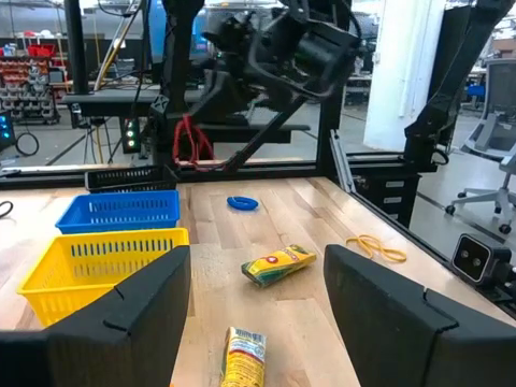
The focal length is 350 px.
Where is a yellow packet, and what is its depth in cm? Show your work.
Location: (245, 343)
Endpoints: (224, 356), (263, 358)
Size in pixels = sqrt((263 - 224)**2 + (358 - 356)**2) = 39 px
Real size ~ 3.2 cm
Distance = focal length * real size / size in pixels = 350 * 3.2 / 39 = 28.7 cm
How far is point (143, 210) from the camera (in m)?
0.540
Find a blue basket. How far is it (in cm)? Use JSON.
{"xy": [100, 213], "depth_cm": 53.2}
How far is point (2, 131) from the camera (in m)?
4.656
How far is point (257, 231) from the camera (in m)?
0.536
